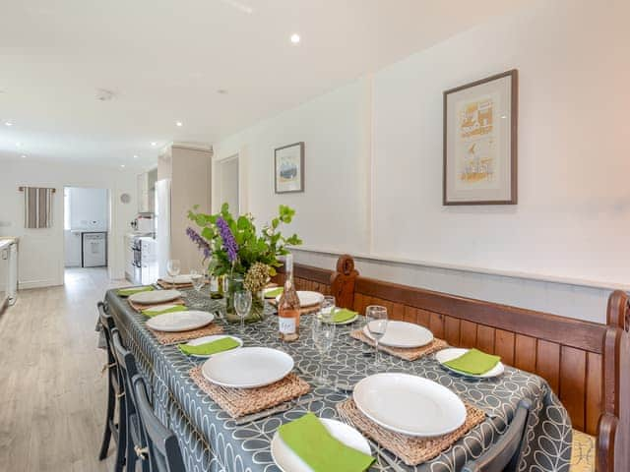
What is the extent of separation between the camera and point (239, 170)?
4.07 metres

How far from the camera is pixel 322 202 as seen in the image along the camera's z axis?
114 inches

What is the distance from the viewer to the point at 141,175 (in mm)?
7316

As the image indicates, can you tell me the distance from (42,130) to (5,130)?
451mm

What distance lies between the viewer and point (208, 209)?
5059 mm

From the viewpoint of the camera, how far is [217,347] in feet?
3.88

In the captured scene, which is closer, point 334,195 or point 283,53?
point 283,53

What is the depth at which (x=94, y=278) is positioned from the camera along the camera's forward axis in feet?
23.1

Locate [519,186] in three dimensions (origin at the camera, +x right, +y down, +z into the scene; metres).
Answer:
(1.02, -0.25, 1.68)

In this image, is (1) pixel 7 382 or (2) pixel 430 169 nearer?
(2) pixel 430 169

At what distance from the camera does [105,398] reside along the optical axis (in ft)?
7.75

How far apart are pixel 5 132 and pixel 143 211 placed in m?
3.17

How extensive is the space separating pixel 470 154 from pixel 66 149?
5766mm

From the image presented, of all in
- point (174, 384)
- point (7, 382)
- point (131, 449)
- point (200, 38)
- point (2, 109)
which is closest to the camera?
point (174, 384)

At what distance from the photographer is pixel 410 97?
2188 millimetres

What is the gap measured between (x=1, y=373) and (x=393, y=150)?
11.6 feet

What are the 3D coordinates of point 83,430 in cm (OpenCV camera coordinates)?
(-140, 117, 202)

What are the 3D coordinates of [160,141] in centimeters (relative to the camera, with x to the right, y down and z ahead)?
(-209, -129, 456)

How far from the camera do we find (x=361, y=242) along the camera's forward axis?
253cm

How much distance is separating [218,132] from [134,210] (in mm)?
4259

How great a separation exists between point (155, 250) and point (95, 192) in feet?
17.2

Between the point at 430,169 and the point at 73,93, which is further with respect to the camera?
the point at 73,93

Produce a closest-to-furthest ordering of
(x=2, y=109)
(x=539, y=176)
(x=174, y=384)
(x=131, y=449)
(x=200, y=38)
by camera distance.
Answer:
(x=174, y=384), (x=131, y=449), (x=539, y=176), (x=200, y=38), (x=2, y=109)
